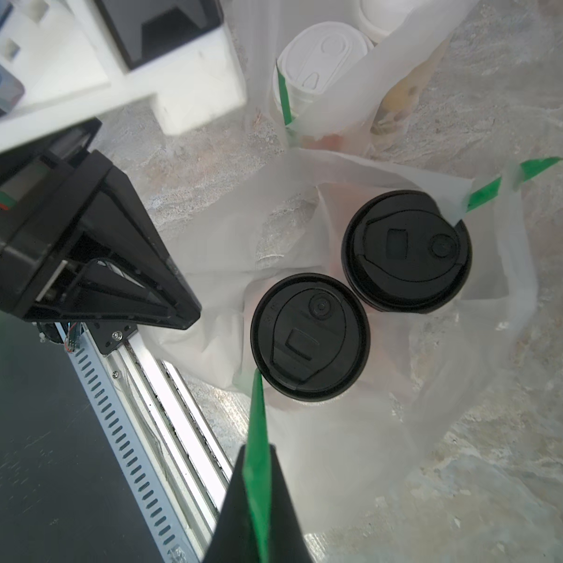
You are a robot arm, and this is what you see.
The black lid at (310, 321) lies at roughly 23.1 cm from the camera.
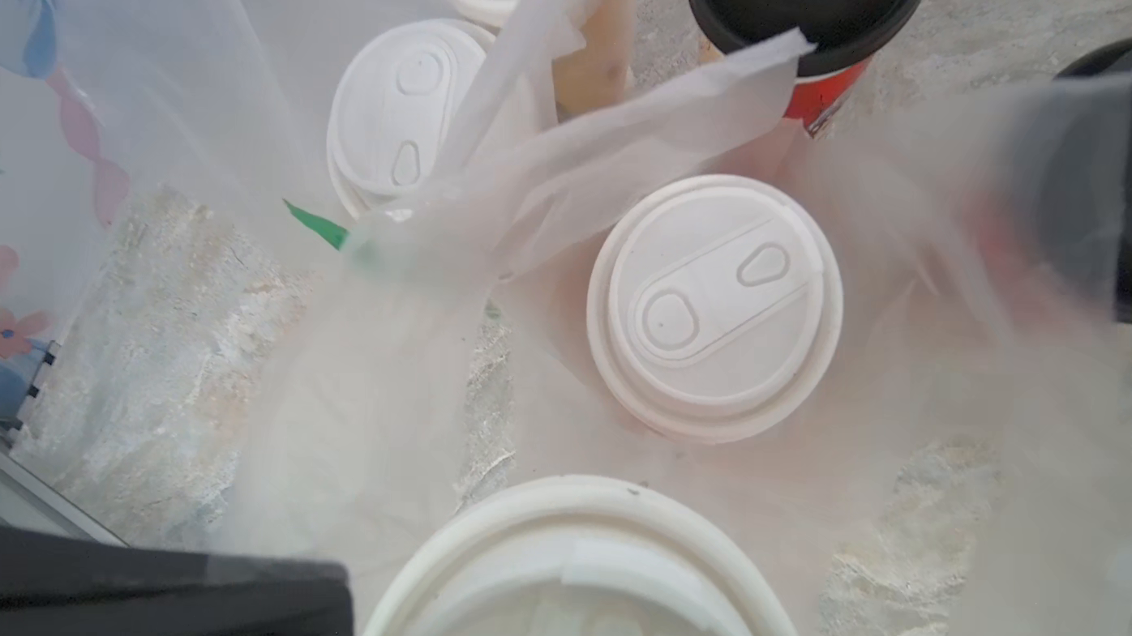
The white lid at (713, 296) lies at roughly 19.6 cm from the camera.
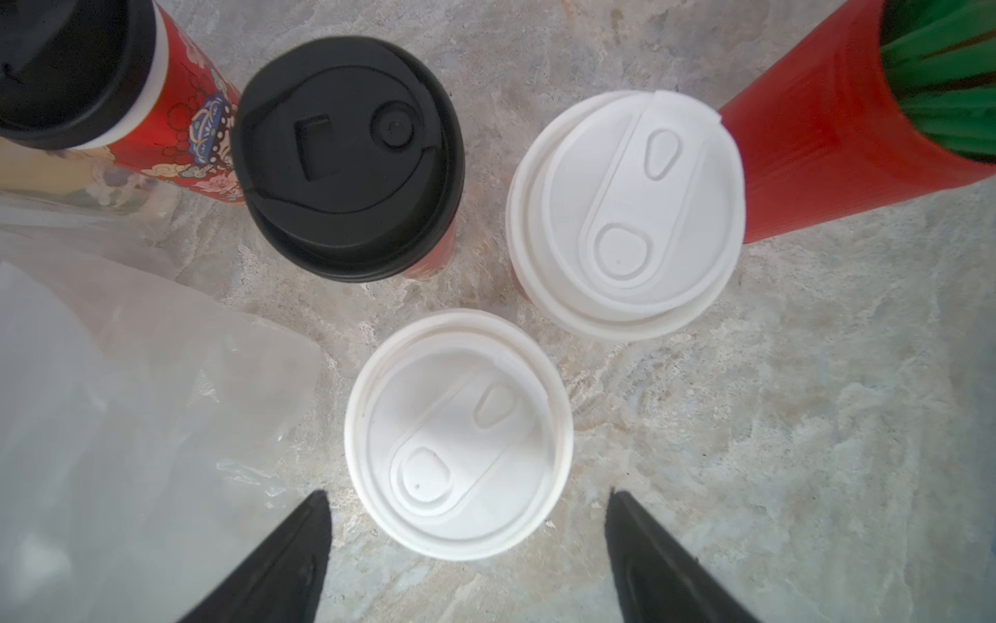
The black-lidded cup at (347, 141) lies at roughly 13.2 cm from the camera.
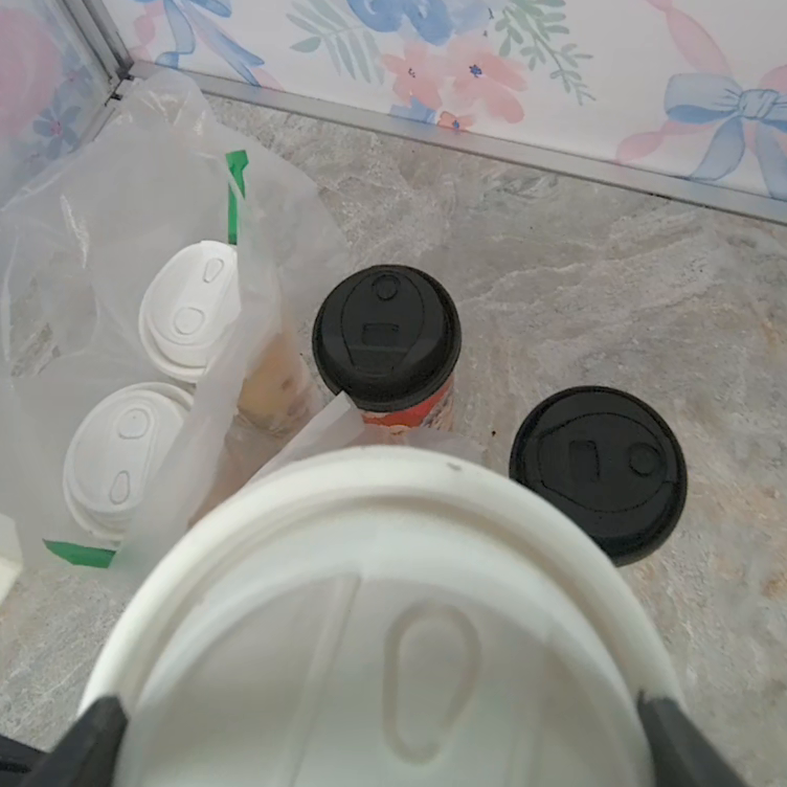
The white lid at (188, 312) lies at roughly 43.8 cm from the camera.
